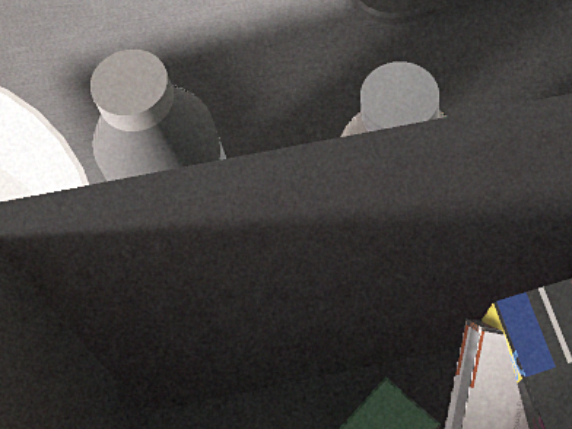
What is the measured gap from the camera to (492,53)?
0.59m

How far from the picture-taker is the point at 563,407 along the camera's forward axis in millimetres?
335

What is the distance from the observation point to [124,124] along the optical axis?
0.43 meters

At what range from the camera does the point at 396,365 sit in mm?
525

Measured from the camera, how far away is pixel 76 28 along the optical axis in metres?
0.63

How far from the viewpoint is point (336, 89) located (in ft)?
1.95

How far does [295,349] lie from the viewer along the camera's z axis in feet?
1.58
